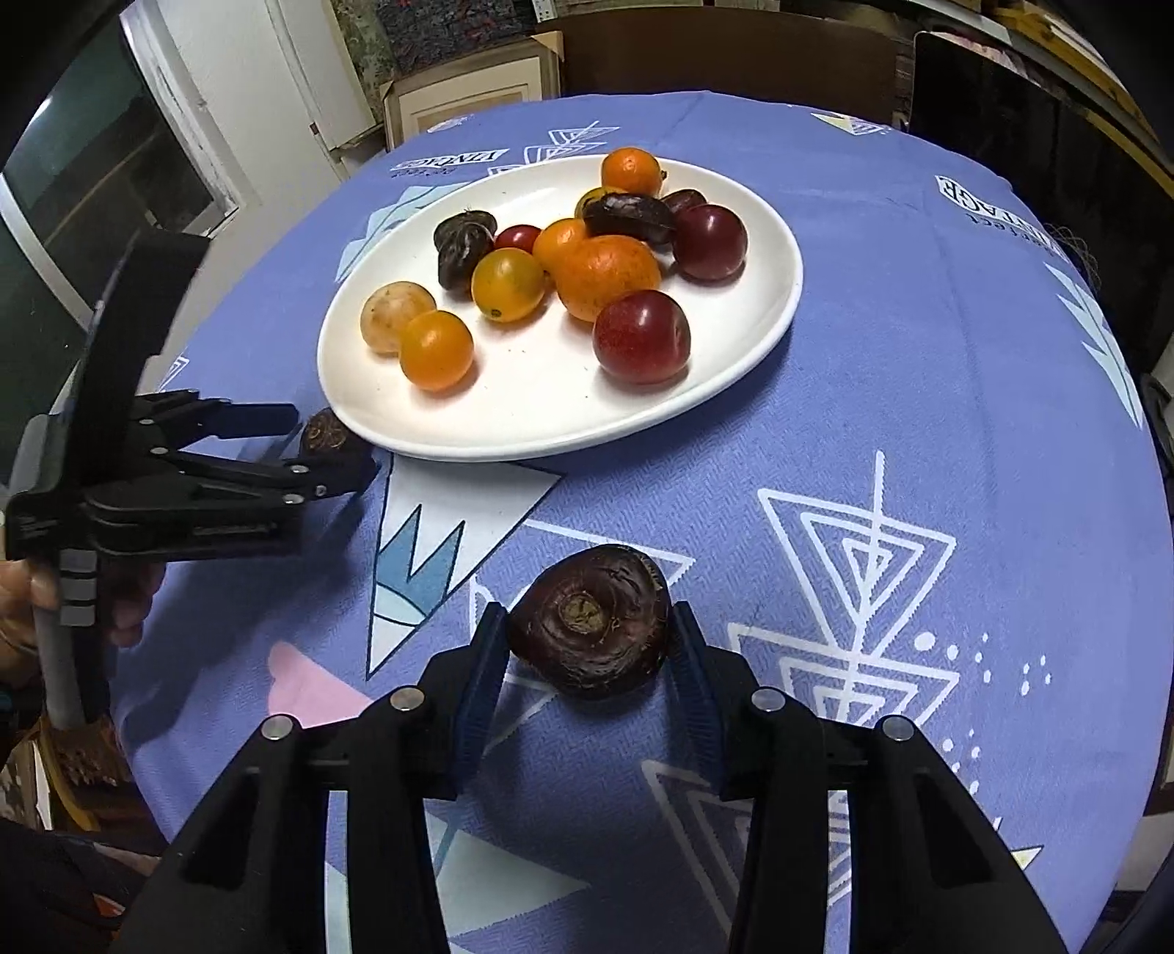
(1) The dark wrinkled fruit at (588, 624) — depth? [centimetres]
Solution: roughly 10.8 centimetres
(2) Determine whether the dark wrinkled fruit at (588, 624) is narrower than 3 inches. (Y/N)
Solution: Y
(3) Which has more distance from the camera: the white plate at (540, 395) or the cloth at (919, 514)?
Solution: the white plate
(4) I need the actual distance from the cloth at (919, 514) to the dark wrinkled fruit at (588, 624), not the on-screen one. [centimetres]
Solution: roughly 13.6 centimetres
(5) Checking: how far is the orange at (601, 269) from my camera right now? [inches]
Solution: roughly 6.7 inches
